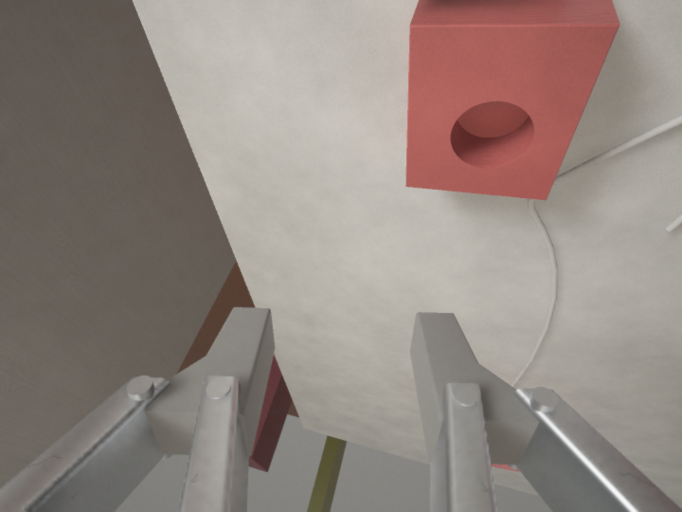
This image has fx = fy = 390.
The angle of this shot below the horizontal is 35 degrees.
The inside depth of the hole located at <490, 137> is 0.9 in.
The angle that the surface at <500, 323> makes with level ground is 0 degrees.
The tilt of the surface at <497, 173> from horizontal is 0 degrees.
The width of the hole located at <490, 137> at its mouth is 1.3 in.
